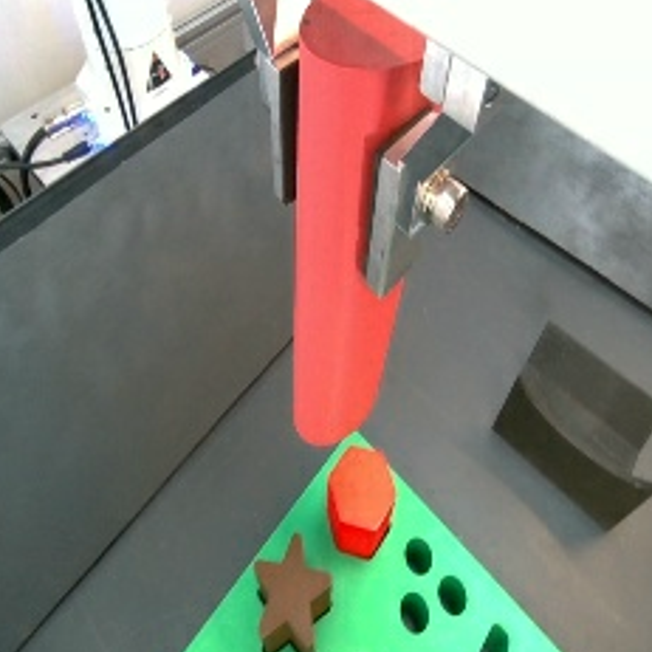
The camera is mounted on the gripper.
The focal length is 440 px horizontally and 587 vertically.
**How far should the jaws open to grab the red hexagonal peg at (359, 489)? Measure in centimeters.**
Roughly 4.7 centimeters.

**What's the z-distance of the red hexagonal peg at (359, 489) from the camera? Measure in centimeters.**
Roughly 32.2 centimeters.

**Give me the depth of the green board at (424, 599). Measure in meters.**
Roughly 0.334 meters.

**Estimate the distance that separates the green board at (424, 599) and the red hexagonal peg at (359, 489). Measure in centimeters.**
Roughly 8.5 centimeters.

